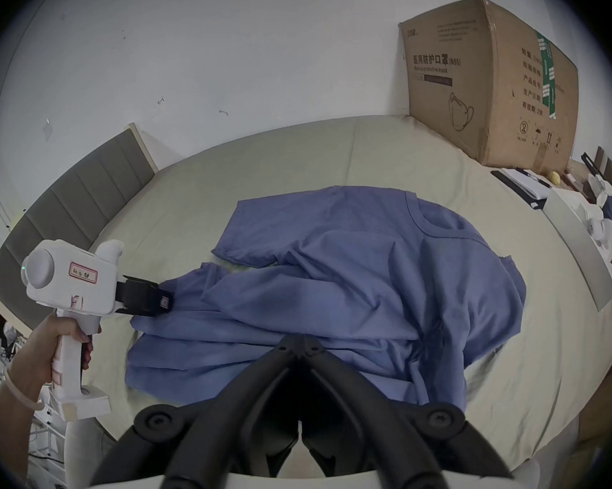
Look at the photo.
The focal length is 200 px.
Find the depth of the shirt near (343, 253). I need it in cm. 23.6
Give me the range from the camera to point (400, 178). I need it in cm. 38.2
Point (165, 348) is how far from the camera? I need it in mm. 203
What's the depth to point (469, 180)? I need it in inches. 13.7
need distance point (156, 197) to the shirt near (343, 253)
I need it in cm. 75.8
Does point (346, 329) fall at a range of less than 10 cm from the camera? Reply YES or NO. NO
